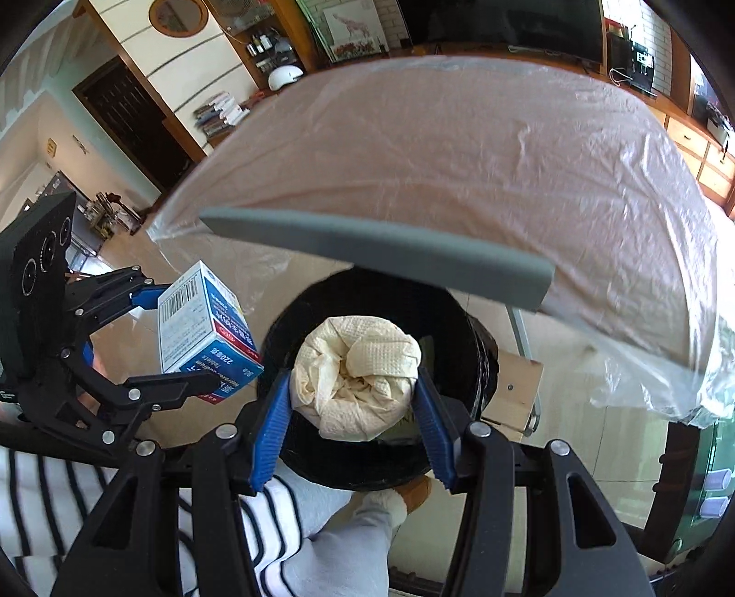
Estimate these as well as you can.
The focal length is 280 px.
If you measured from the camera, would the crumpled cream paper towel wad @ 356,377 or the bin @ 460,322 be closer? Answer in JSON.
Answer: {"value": "crumpled cream paper towel wad"}
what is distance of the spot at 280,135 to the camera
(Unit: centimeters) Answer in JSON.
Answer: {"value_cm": 31.2}
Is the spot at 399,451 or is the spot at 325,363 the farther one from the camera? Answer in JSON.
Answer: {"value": "spot at 399,451"}
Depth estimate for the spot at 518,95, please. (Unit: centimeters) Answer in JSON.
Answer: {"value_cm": 21.5}
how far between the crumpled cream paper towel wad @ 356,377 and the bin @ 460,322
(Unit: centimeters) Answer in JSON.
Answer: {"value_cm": 17.4}
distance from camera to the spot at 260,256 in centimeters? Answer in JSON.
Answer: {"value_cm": 57.3}
